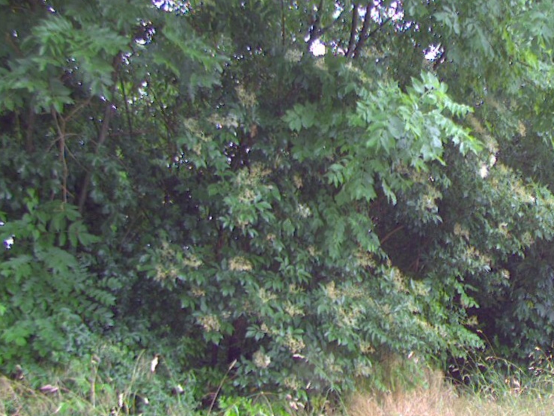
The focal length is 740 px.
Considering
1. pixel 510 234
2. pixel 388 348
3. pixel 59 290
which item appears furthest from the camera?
pixel 510 234

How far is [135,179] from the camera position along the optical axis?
4.81 metres

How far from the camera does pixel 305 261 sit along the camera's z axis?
5.11 metres

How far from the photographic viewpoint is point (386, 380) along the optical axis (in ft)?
20.0

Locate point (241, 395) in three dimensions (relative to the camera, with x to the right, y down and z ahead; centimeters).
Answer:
(-25, 130, 529)

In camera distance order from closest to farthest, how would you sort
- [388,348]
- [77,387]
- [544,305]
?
[77,387] < [388,348] < [544,305]

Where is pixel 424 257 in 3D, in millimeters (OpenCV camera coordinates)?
(1277, 408, 6295)

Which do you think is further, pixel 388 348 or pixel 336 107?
pixel 388 348

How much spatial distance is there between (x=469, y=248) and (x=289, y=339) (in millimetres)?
2535

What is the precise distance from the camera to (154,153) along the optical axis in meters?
4.87

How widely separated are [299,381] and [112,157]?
215 centimetres

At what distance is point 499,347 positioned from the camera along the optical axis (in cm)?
799

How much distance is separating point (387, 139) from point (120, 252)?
209 cm

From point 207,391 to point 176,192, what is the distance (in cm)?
134

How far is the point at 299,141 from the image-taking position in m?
4.62

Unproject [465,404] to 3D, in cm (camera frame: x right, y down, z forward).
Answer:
(173, 172, 655)

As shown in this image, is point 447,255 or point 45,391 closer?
point 45,391

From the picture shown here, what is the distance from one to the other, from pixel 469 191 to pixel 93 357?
3.03 m

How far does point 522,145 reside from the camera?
22.9 feet

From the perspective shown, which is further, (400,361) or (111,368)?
(400,361)

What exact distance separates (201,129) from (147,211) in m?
0.72

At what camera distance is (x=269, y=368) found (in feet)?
16.0

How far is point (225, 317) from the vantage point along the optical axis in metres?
4.88
